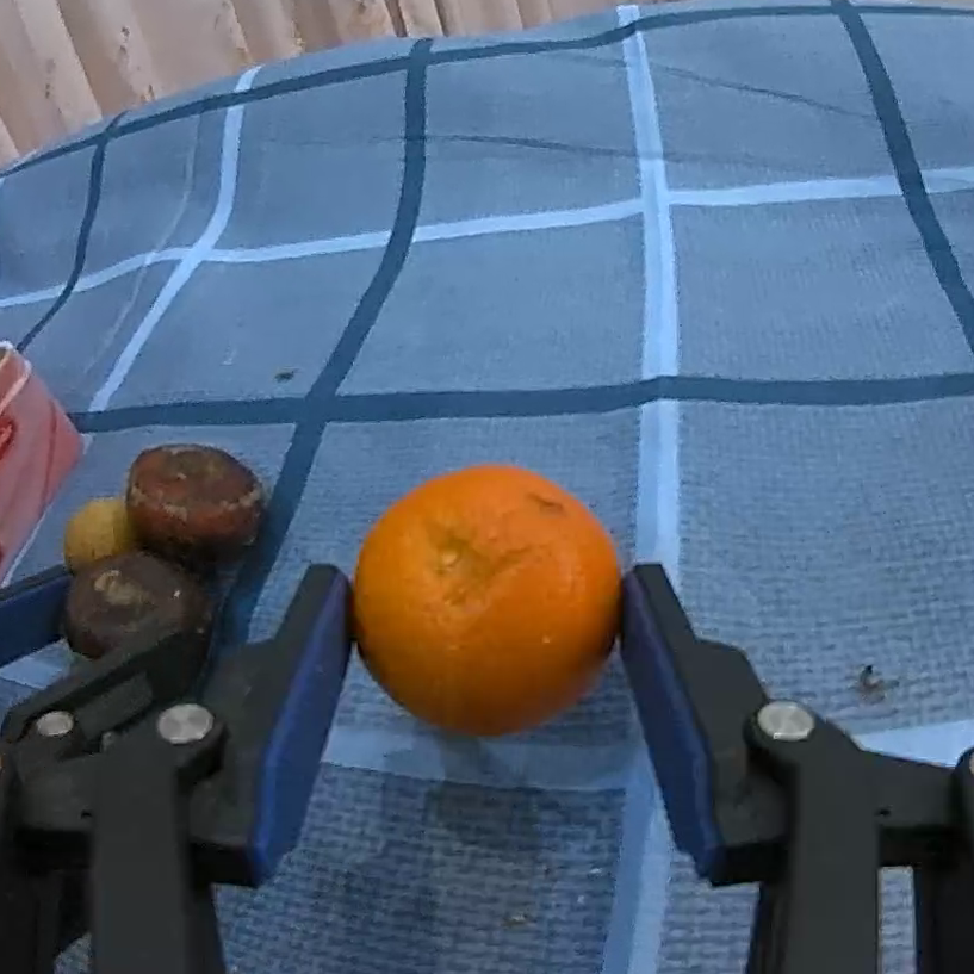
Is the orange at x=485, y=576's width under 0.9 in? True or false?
false
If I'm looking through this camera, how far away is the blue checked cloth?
about 9.2 in
